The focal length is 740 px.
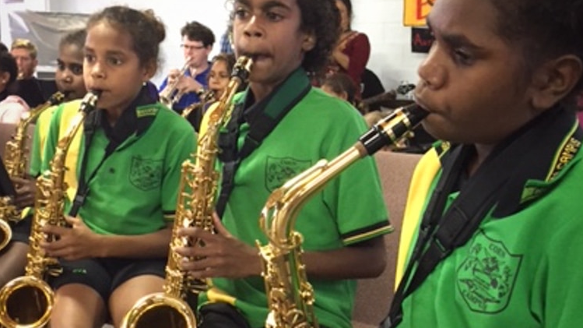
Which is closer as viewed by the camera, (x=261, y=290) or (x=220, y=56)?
(x=261, y=290)

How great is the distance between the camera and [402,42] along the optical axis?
6397 mm

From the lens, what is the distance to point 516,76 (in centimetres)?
111

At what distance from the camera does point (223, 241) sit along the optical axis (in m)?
1.78

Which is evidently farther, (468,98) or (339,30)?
(339,30)

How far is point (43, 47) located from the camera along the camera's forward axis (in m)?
8.07

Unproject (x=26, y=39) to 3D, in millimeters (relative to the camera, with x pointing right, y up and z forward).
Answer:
(-2841, 1337, 7983)

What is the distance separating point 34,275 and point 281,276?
1029mm

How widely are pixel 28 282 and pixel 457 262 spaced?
58.0 inches

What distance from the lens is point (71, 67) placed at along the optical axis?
295cm

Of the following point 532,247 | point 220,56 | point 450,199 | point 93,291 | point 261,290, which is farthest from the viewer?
point 220,56

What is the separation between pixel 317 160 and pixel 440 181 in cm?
52

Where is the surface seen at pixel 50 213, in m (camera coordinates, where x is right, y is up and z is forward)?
(-0.75, -0.15, 2.31)

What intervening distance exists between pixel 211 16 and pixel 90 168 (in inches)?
224

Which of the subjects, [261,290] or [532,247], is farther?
[261,290]

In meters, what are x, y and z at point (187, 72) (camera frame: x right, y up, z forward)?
(-0.77, 0.68, 5.54)

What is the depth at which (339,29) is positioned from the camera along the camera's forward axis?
220cm

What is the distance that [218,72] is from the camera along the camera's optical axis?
15.6 ft

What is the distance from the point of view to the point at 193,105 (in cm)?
461

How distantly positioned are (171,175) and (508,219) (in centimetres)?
137

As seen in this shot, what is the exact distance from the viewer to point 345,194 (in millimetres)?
1784

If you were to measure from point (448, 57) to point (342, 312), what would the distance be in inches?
35.1

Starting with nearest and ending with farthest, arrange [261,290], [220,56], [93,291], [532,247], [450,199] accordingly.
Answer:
1. [532,247]
2. [450,199]
3. [261,290]
4. [93,291]
5. [220,56]
